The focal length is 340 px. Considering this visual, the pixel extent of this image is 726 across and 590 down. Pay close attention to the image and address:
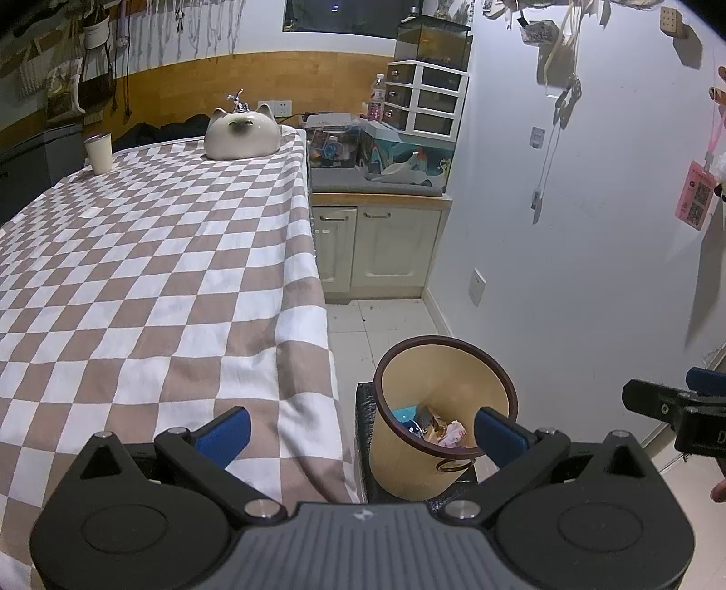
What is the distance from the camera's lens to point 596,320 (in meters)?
0.601

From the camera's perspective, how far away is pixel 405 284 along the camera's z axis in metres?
1.517

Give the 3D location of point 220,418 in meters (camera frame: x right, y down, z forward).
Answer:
(-0.054, 0.033, 0.118)

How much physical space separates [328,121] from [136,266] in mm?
1244

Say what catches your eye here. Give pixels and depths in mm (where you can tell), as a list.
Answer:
- cat-shaped pot [241, 134]: 601 mm
- cup [100, 153]: 579 mm
- raised dark stand [368, 409]
- table [136, 272]: 290 mm

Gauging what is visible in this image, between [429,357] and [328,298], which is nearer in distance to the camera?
[429,357]

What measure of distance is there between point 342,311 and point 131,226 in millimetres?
1122

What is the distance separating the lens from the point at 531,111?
0.690 m

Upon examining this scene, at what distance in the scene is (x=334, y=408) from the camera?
19.2 cm

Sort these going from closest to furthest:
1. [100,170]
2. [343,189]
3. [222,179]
[222,179]
[100,170]
[343,189]

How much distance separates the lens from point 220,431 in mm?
110

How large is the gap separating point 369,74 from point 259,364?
5.597 feet

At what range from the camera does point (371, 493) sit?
671 millimetres

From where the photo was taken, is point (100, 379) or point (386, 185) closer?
point (100, 379)

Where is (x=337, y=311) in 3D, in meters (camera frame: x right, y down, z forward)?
(-0.106, -0.082, 1.464)

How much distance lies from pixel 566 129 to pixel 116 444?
2.994ft

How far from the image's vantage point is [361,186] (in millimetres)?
1176

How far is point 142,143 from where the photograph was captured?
39.95 inches
